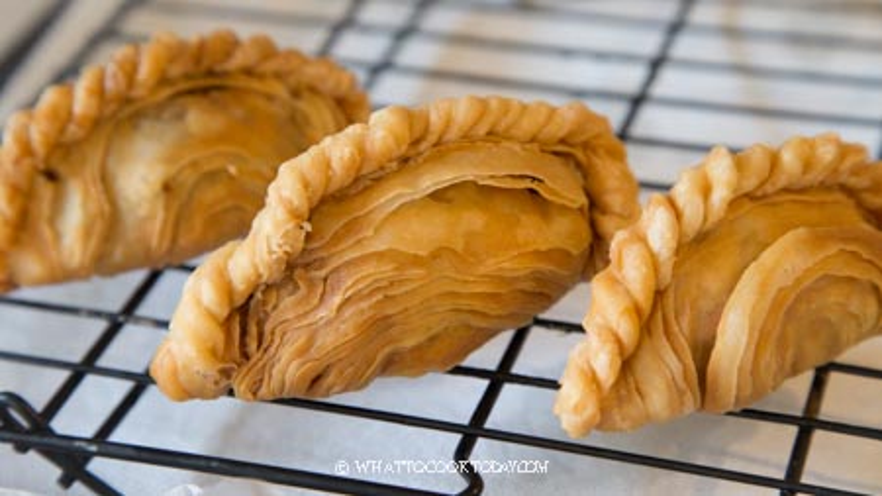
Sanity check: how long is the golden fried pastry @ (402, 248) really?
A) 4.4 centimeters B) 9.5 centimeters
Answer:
B
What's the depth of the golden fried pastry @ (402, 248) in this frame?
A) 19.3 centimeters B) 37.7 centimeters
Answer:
B
